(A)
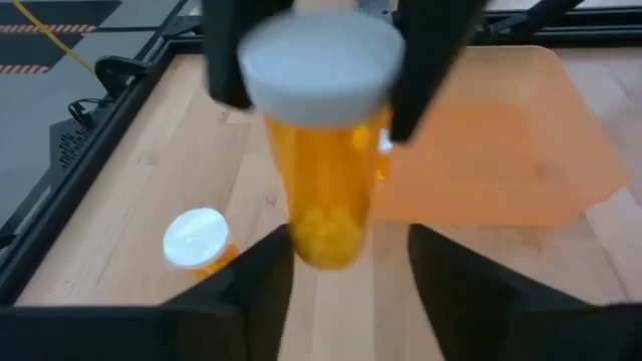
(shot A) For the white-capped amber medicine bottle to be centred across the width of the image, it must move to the right.
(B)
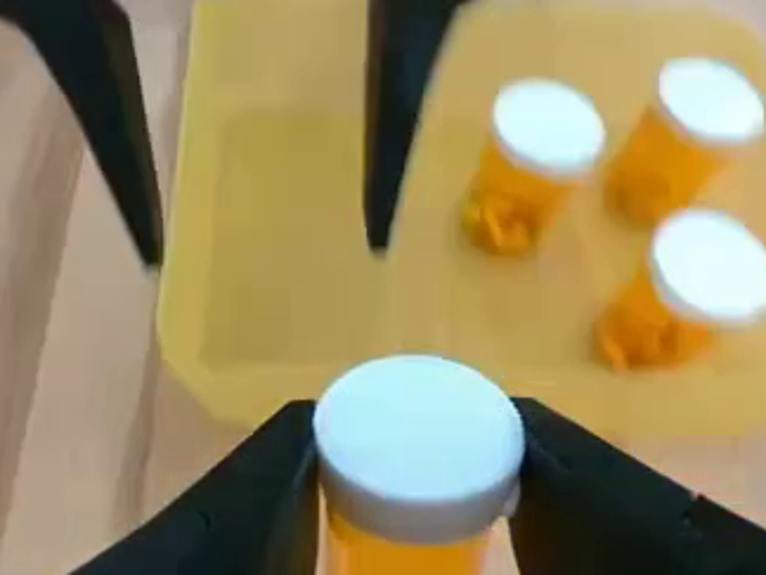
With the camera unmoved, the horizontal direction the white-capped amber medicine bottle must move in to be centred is left.
